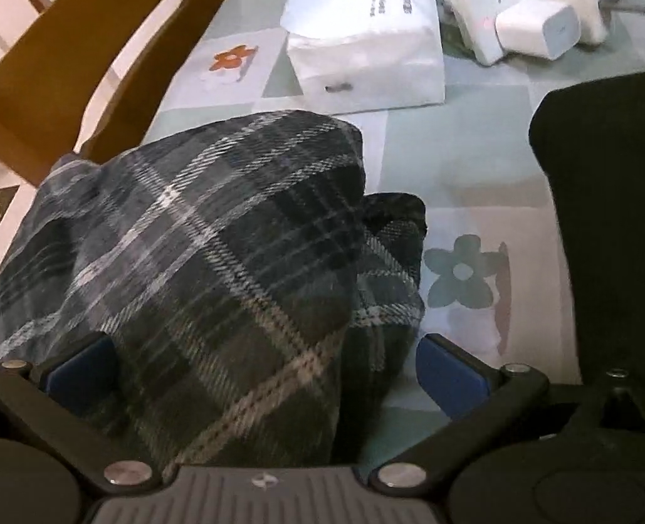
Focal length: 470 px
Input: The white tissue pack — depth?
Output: From the look of it, the white tissue pack is 24.3 cm from the camera.
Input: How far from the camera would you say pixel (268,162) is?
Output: From the look of it, pixel (268,162) is 16.6 cm from the camera.
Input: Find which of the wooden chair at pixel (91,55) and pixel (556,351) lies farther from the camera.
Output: From the camera's viewpoint, the farther of the wooden chair at pixel (91,55) and pixel (556,351) is the wooden chair at pixel (91,55).
